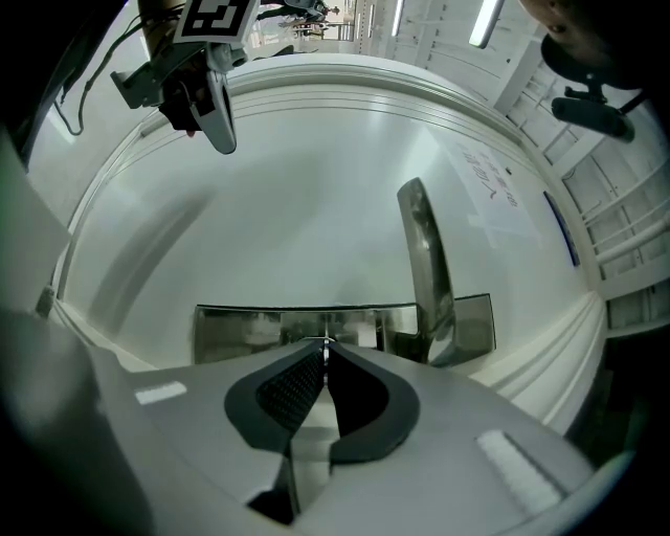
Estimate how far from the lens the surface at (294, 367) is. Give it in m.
0.077 m.
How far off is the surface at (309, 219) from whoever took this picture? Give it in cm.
17.0 cm.
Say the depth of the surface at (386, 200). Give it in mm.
183 mm.
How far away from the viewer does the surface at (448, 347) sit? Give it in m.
0.070 m.
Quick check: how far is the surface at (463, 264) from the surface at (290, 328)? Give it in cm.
20.3 cm.
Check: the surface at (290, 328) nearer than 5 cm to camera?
No.
